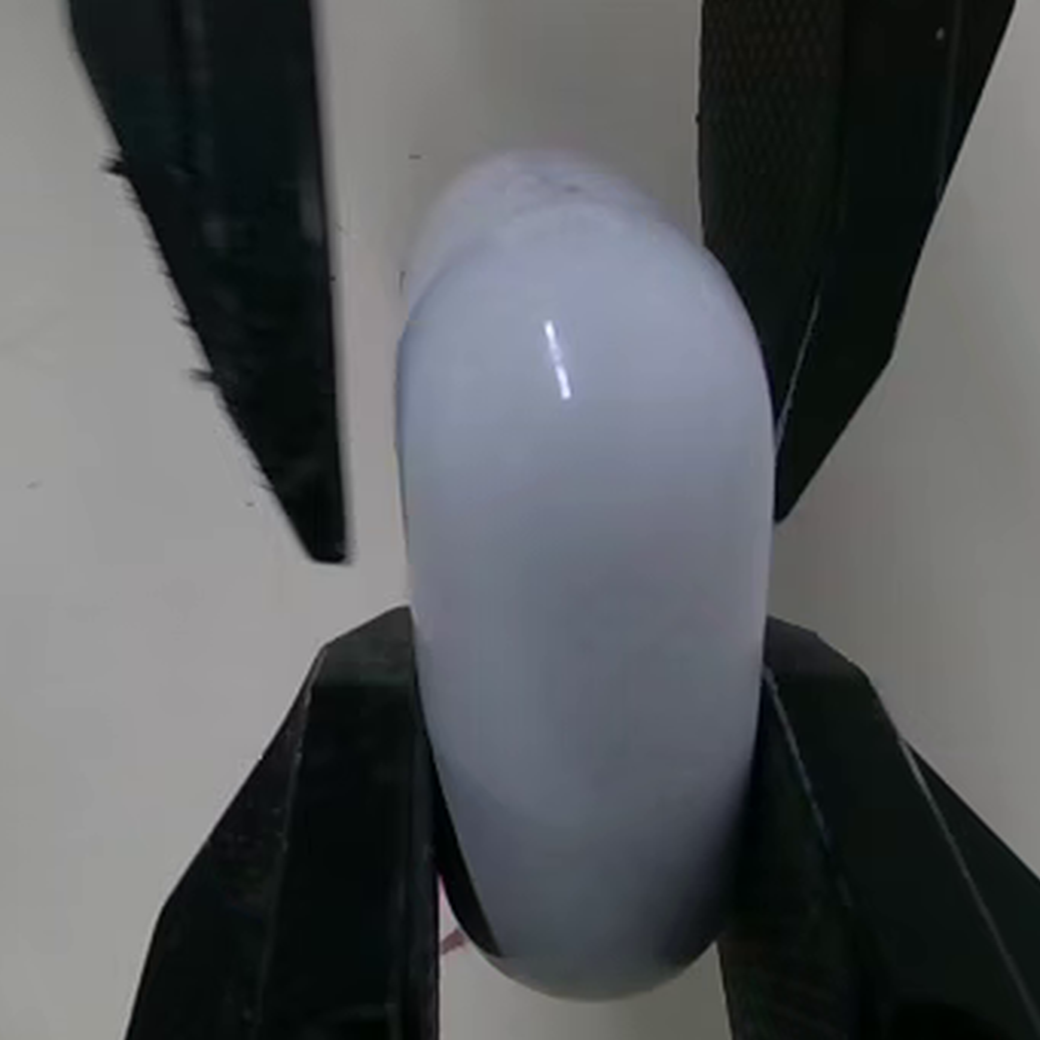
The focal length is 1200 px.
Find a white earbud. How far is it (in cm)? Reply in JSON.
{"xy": [584, 394], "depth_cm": 6.2}
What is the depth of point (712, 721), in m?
0.068
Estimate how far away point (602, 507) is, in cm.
6.2
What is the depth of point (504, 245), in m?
0.069
